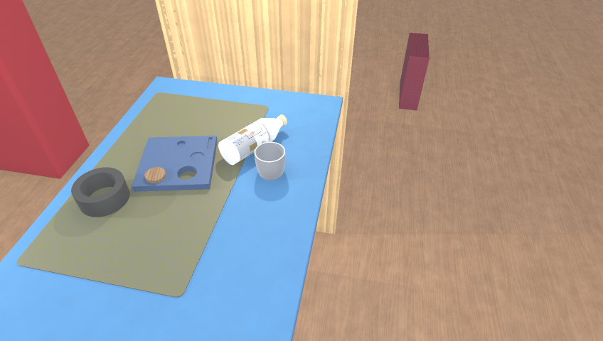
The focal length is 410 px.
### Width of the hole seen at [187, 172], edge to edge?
~1.9 in

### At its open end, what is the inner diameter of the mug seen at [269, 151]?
~2.7 in

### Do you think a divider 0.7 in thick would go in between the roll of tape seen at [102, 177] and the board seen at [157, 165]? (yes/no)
No

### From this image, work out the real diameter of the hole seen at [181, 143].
~0.9 in

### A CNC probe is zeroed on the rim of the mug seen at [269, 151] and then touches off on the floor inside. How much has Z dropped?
~2.4 in

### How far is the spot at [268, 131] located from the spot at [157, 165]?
~11.3 in

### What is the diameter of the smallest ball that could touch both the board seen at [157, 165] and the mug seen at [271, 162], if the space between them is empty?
~4.3 in

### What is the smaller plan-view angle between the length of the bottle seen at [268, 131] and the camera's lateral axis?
~46°

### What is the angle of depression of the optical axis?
~44°

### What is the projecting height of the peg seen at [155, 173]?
~0.3 in

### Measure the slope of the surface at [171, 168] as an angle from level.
~0°

